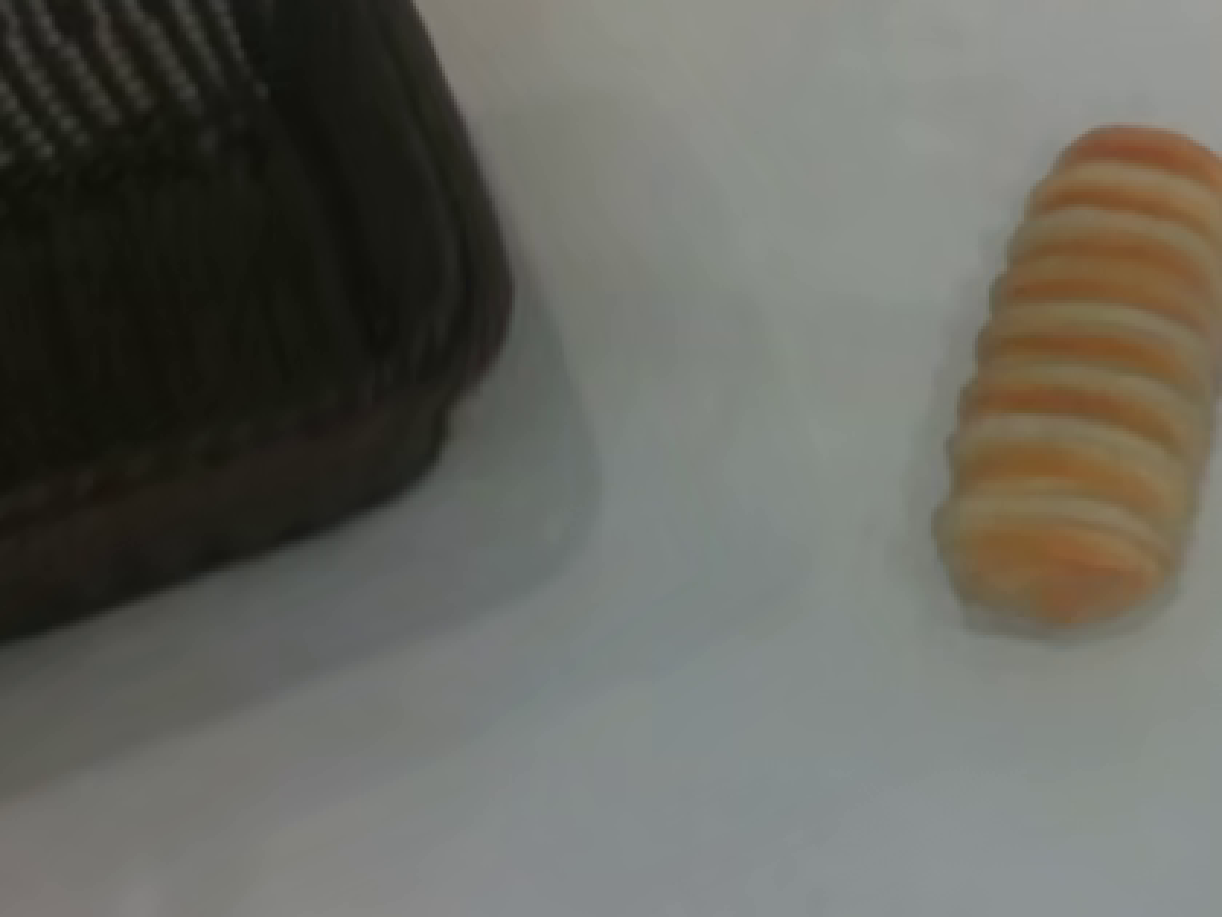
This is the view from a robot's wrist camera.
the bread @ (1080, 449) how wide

6.2cm

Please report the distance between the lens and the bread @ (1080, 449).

43.2cm

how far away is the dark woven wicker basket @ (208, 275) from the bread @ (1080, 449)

25.3cm

